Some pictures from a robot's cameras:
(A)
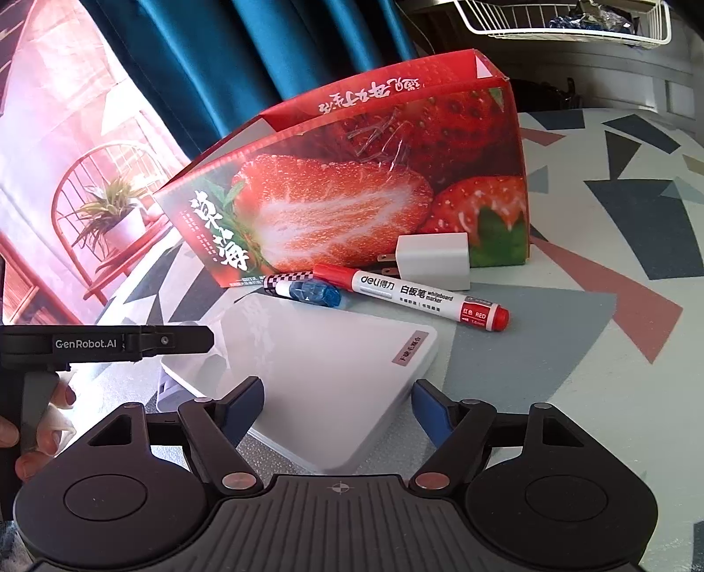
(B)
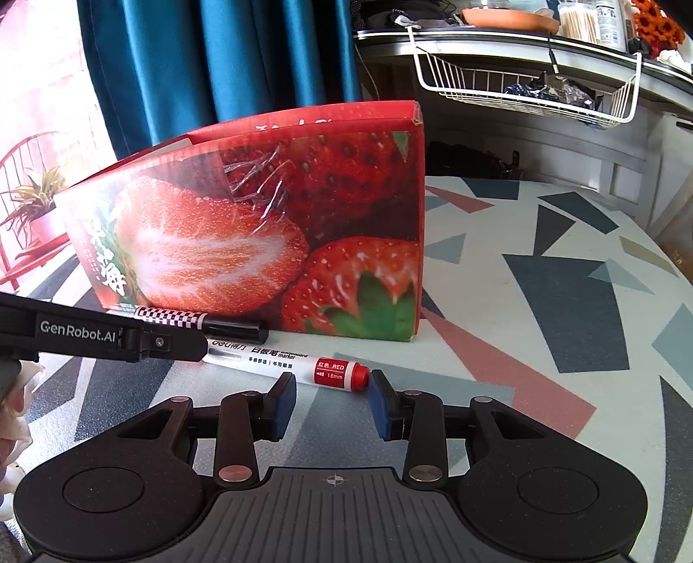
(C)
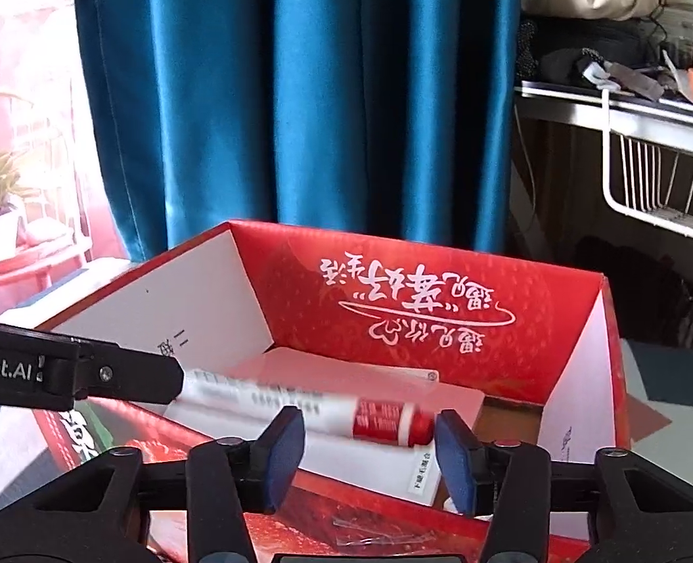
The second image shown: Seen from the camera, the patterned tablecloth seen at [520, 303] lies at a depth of 20.7 cm.
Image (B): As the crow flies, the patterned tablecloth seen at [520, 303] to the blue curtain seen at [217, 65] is 53.7 cm.
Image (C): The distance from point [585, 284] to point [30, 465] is 42.8 cm.
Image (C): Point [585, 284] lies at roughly 30.1 cm from the camera.
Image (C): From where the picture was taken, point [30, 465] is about 30.4 cm away.
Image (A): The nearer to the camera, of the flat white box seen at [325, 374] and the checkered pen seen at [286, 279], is the flat white box.
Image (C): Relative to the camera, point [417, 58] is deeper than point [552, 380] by 10.8 cm.
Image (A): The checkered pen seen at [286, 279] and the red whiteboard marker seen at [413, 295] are 11.8 cm apart.
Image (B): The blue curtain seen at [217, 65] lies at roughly 39.7 cm from the camera.
